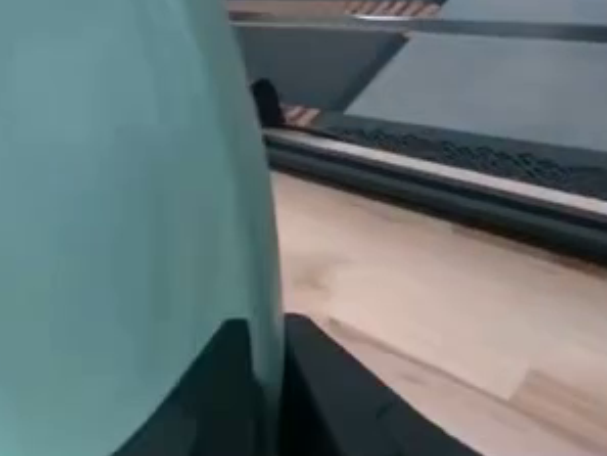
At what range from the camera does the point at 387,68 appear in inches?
90.76

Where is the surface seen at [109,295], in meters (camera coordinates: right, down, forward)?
(-0.041, 0.014, 0.134)

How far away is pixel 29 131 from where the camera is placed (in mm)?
132

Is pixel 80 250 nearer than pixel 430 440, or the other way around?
pixel 430 440

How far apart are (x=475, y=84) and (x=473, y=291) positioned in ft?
5.878

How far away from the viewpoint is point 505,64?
2.109m

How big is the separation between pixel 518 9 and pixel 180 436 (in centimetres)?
245.5

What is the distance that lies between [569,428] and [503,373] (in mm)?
41

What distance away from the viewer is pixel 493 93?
203.4cm

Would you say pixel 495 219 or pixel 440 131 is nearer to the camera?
pixel 495 219

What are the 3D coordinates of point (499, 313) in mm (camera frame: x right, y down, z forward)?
(107, 48, 394)

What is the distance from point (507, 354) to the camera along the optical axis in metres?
0.374

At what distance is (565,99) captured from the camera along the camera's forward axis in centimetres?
191.9

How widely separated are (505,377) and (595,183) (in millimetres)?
1430

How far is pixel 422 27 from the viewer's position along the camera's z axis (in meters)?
2.416

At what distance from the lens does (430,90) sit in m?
2.140

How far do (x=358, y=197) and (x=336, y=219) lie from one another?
2.5cm

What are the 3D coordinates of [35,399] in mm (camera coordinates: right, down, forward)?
(-60, 39, 140)

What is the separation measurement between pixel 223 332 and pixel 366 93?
86.87 inches

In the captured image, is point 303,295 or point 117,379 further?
point 303,295

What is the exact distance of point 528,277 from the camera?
407 mm

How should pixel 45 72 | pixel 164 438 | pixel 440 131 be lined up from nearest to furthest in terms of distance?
pixel 164 438, pixel 45 72, pixel 440 131

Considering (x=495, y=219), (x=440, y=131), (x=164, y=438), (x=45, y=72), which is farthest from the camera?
(x=440, y=131)
